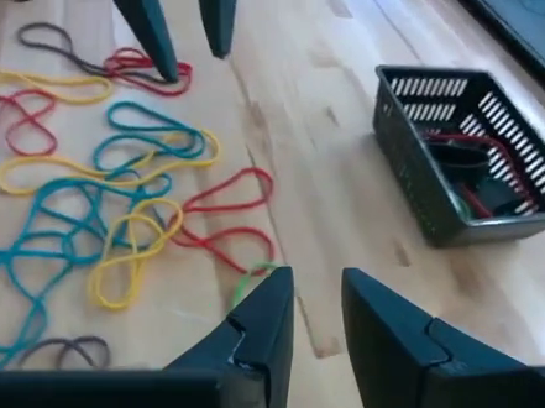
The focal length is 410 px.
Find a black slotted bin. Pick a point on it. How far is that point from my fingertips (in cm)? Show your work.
Where the fingertips would meet: pixel (326, 289), depth ≈ 10.9 cm
Black slotted bin: pixel (431, 100), depth ≈ 34.8 cm
Forward = object depth − fingertip depth = 34.8 − 10.9 = 23.9 cm
Right of the fingertips ≈ 11.4 cm
Down from the fingertips ≈ -12.2 cm
Total distance = √(forward² + right² + down²) = √(23.9² + 11.4² + (-12.2)²) = 29.2 cm
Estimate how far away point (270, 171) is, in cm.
30.2
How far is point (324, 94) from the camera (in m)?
0.37
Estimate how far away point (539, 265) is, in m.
0.30
